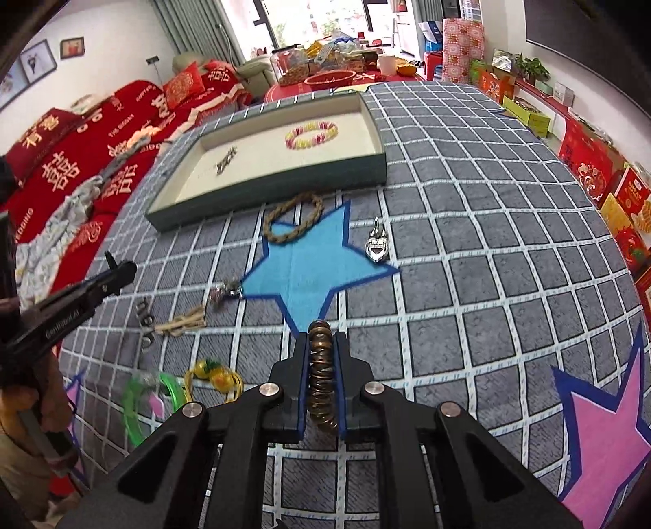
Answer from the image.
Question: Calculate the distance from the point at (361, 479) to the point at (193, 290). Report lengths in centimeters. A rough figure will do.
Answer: 20 cm.

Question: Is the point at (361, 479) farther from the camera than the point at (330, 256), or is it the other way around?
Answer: The point at (330, 256).

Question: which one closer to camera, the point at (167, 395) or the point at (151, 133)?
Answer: The point at (167, 395).

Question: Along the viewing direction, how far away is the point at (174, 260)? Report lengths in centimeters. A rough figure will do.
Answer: 24 cm.

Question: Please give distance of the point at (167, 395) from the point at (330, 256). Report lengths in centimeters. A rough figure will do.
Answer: 18 cm.

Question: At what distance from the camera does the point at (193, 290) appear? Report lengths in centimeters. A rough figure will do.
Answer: 21 cm.

